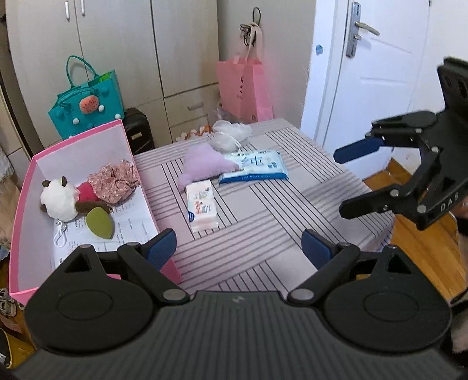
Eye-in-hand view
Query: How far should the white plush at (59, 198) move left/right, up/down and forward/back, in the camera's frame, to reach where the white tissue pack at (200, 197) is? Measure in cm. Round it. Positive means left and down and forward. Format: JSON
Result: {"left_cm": -24, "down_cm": 0, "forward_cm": 7}
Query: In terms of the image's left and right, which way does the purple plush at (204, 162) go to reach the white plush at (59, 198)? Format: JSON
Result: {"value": "left"}
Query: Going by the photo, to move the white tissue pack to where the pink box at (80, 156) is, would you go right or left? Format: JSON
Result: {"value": "left"}
